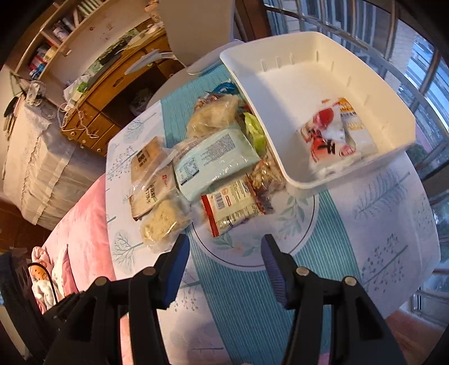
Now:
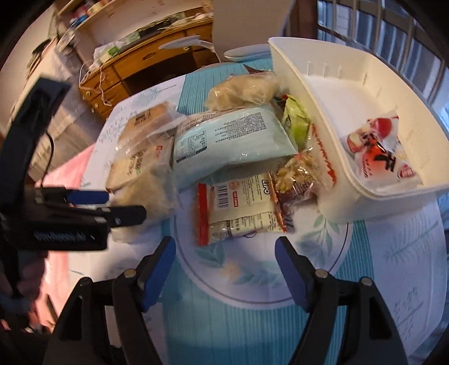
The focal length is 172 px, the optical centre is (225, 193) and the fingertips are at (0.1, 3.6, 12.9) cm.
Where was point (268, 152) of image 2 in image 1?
[240, 164]
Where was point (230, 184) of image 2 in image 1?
[222, 191]
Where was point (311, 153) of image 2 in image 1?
[268, 158]
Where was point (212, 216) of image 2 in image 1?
[216, 216]
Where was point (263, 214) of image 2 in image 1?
[248, 207]
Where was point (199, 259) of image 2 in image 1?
[216, 246]
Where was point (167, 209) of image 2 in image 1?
[185, 221]
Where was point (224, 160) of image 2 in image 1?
[213, 177]
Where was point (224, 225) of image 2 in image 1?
[226, 219]
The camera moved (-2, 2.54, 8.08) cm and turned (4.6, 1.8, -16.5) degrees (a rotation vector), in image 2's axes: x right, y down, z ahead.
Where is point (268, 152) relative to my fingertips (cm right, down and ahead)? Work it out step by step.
Same point in image 1: (240, 164)
Lens distortion: small
With the camera's turn undone = (240, 164) rotated by (-4.6, -1.8, 16.5) degrees = (240, 183)
Parallax in y = 183 − 152 = 31 px
Pixels from centre = 183 − 193 = -10 px
Depth = (focal length × move down − pixels from centre × move ahead) ÷ parallax = (172 × 2.54 − (-10) × 8.08) ÷ 31 = (436.88 − (-80.8)) ÷ 31 = 517.68 ÷ 31 = 16.7 cm
Right of the camera ≈ 4.4 cm
Down from the camera ≈ -4.2 cm
From the fingertips = (right, down, depth) − fingertips = (4.4, -4.2, 16.7) − (0.1, 3.6, 12.9) = (4.3, -7.8, 3.8) cm
Is that point where the fingertips would close? no
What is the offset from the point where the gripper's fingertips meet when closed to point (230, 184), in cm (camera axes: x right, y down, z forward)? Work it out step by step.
Same point in image 1: (222, 191)
Lens distortion: small
With the camera's turn undone = (222, 191) rotated by (-4.6, -1.8, 16.5) degrees = (215, 203)
Parallax in y = 203 − 184 = 19 px
Pixels from centre = 203 − 193 = 10 px
Depth = (focal length × move down − pixels from centre × move ahead) ÷ parallax = (172 × 2.54 − 10 × 8.08) ÷ 19 = (436.88 − 80.8) ÷ 19 = 356.08 ÷ 19 = 18.7 cm
Right of the camera = (x − centre x) × depth ÷ focal length = (230 − 225) × 18.7 ÷ 172 = 0.5 cm
Down from the camera = (y − centre y) × depth ÷ focal length = (184 − 193) × 18.7 ÷ 172 = -1.0 cm
From the fingertips = (right, down, depth) − fingertips = (0.5, -1.0, 18.7) − (0.1, 3.6, 12.9) = (0.4, -4.6, 5.8) cm
Is that point where the fingertips would close? no
